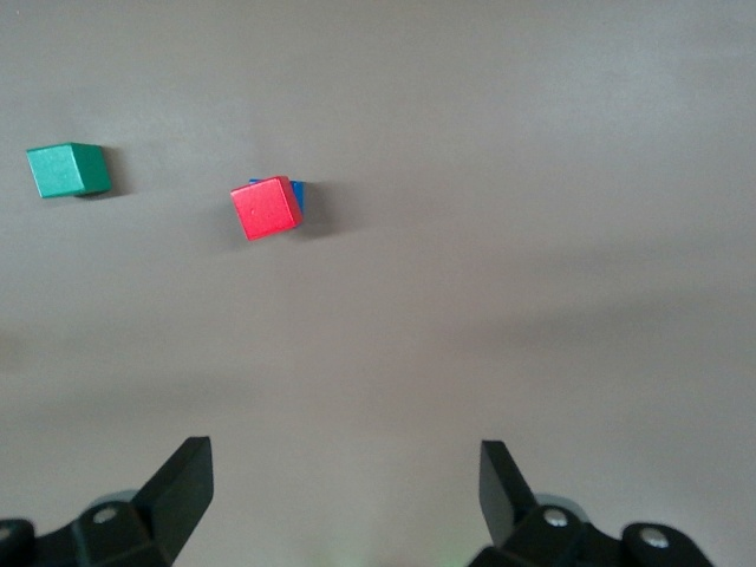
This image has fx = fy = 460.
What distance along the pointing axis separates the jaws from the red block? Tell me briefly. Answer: I'd say 27.9 centimetres.
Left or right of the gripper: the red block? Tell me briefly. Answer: The answer is left.
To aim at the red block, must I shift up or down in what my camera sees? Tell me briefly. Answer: Nudge it up.
